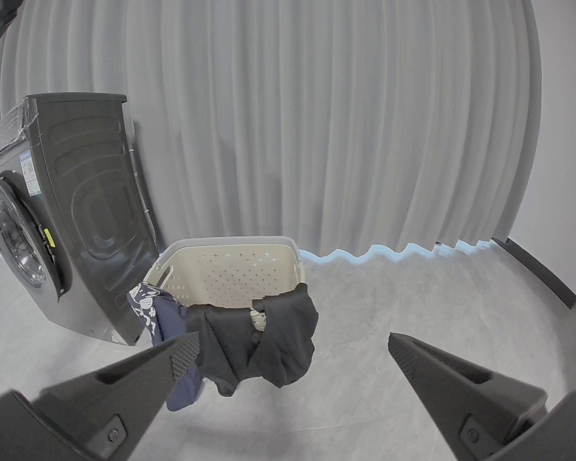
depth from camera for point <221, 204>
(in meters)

0.980 m

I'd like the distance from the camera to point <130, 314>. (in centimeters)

59.7 cm

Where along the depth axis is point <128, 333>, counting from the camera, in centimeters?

57.0 cm

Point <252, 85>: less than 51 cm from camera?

no

